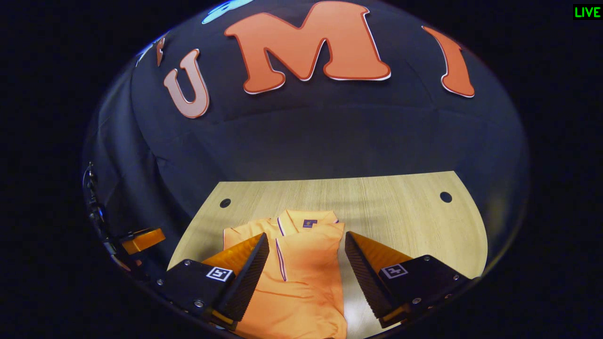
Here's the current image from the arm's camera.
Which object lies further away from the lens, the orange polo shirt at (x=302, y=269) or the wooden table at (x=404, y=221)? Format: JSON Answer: {"answer": "wooden table"}
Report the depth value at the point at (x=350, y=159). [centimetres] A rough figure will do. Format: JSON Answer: {"answer_cm": 48}
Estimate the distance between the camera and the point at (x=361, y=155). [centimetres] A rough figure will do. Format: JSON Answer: {"answer_cm": 45}
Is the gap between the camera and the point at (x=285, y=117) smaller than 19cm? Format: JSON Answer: {"answer": false}
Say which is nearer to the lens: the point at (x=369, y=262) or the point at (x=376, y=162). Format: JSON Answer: {"answer": "point at (x=369, y=262)"}
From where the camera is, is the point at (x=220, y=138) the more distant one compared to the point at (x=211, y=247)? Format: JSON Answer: {"answer": true}
